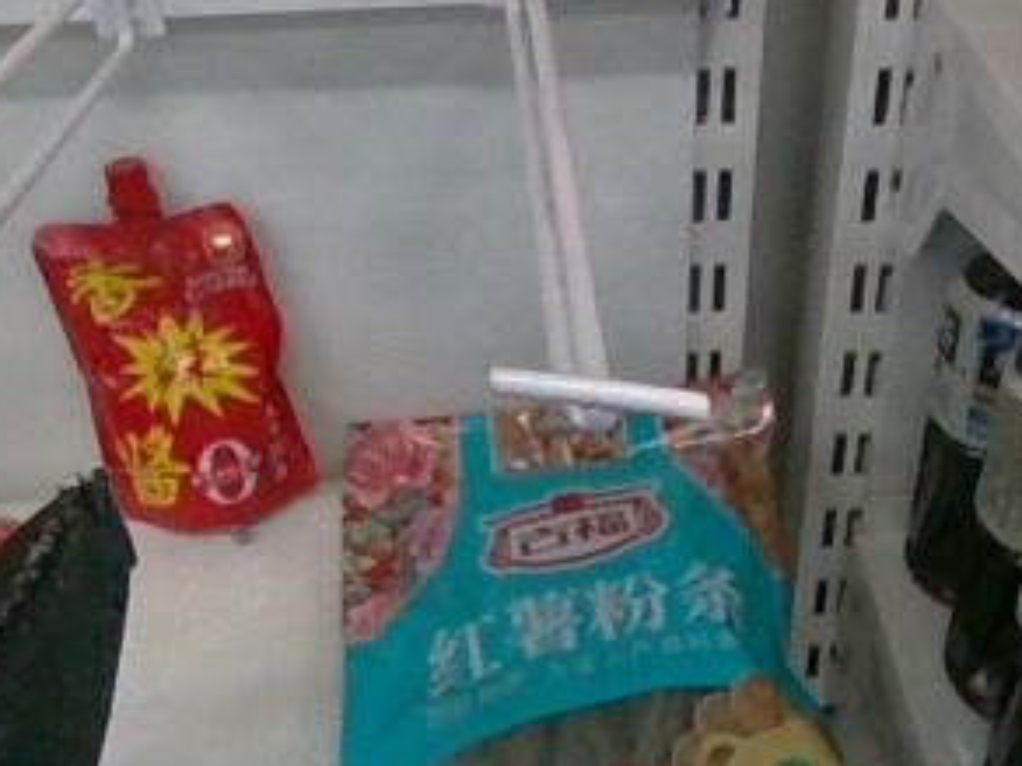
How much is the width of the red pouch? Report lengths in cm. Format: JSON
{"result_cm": 8.8}

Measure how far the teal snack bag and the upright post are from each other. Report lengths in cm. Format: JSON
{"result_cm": 29.9}

